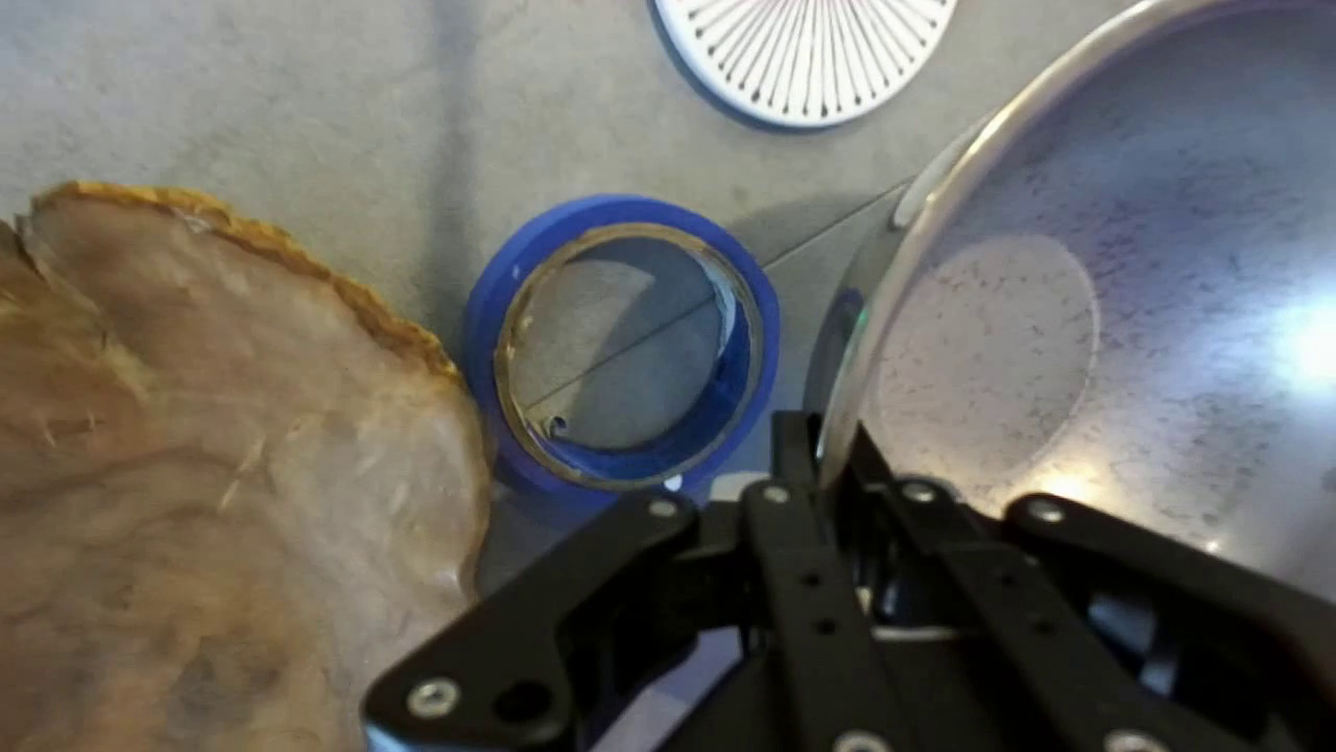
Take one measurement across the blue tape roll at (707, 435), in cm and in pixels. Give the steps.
True span ≈ 9.7 cm
Edges: (464, 348), (777, 348)
Span in pixels = 777 - 464 = 313 px
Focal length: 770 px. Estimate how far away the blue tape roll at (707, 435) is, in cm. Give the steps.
Depth = focal length * true span / span in pixels = 770 * 9.7 / 313 = 23.9 cm
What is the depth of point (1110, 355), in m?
0.211
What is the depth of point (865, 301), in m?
0.139
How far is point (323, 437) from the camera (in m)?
0.205
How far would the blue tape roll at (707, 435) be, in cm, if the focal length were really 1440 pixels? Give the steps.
Depth = focal length * true span / span in pixels = 1440 * 9.7 / 313 = 44.6 cm
